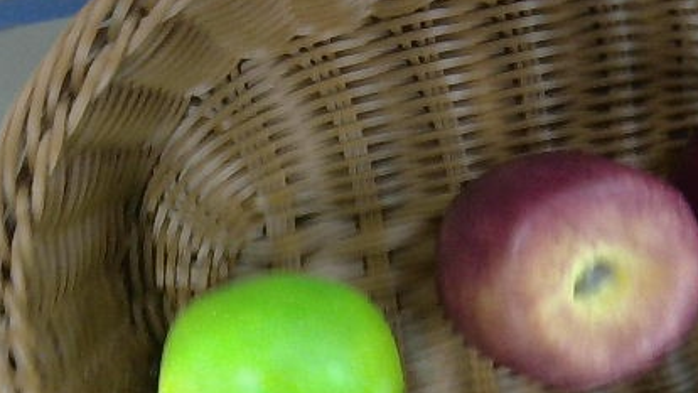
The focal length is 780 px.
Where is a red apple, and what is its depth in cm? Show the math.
Position in the image: (572, 253)
Edges: (442, 226), (697, 312)
Size in the image = √((697 - 442)² + (312 - 226)²) = 269 px
Actual size ≈ 7.8 cm
Distance = focal length × actual size / size in the image = 780 × 7.8 / 269 = 22.6 cm
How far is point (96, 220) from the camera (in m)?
0.256
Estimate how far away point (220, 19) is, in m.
0.231
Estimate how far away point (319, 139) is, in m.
0.276
